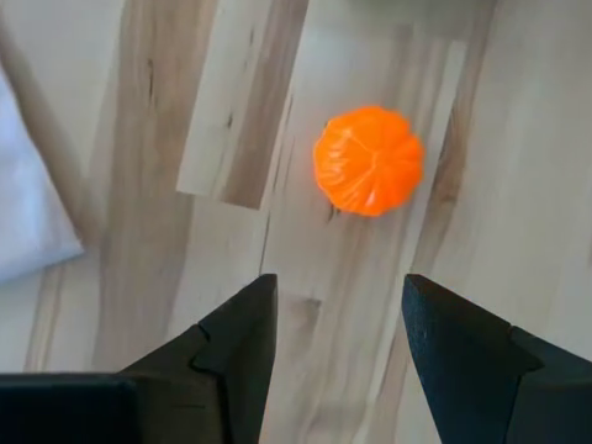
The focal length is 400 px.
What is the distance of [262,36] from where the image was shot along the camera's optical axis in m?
0.20

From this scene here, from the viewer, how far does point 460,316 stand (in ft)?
0.25

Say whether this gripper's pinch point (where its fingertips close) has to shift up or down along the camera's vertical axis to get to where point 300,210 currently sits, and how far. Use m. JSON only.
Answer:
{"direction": "up", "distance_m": 0.027}

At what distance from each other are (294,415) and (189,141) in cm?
15.8

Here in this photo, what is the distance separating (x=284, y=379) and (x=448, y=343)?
157 mm

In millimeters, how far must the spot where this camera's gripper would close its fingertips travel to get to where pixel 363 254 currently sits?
109

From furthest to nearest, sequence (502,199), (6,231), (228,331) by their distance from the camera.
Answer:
(502,199) → (6,231) → (228,331)

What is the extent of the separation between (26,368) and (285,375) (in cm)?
13.3

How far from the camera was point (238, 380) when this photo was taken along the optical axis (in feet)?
0.22

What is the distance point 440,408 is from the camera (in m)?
0.08

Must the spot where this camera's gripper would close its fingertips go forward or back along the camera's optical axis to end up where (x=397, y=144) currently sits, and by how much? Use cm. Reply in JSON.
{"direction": "forward", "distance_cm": 7.2}

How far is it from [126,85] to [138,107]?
0.040 feet

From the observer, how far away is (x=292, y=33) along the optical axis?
20.5 cm

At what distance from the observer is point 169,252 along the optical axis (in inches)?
8.23

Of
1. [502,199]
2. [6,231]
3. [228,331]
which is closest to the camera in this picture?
[228,331]

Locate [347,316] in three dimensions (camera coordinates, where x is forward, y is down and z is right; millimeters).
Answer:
(217, 52, 28)

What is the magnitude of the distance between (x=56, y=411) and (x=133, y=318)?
18.8 cm

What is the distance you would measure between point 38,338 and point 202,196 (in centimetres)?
11.1

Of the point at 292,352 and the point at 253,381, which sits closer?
the point at 253,381

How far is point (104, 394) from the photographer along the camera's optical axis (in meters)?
0.04

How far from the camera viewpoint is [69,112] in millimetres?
201

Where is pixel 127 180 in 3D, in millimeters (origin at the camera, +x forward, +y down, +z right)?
(205, -21, -85)

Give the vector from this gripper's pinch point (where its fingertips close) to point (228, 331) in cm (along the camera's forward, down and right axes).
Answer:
(-3.7, -0.1, -2.6)

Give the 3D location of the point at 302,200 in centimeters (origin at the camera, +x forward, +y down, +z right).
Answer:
(21.2, -1.1, 0.4)

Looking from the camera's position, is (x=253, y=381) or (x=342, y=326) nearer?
(x=253, y=381)

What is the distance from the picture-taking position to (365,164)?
0.18 metres
